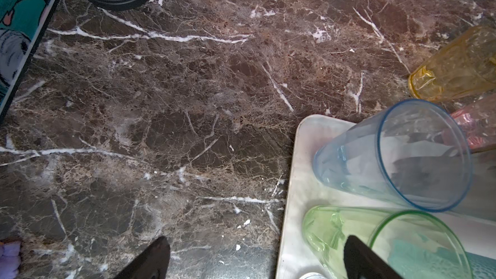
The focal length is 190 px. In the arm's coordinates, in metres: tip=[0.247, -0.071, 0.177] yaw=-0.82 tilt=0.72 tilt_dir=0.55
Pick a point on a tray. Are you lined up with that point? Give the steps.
Tray: pixel (312, 195)
Going straight down, the gripper lands at: (235, 209)
Offset right in the picture ~ 0.108 m
Offset up in the picture ~ 0.014 m
Picture right, in the arm's axes = (cos(yaw), sin(yaw)) = (cos(-0.82), sin(-0.82)) = (0.682, -0.731)
Picture up, in the arm's axes = (-sin(yaw), cos(yaw)) = (0.731, 0.682)
Move = offset right * picture right + offset up * picture up = 0.108 * (0.682, -0.731) + 0.014 * (0.731, 0.682) = (0.084, -0.069) m
New position = tip + move = (0.247, -0.071) + (0.084, -0.069) = (0.331, -0.140) m
Distance to move = sqrt(0.084**2 + (-0.069)**2) = 0.109 m
Lined up (within 0.02 m)? 0.109 >= 0.02, so no
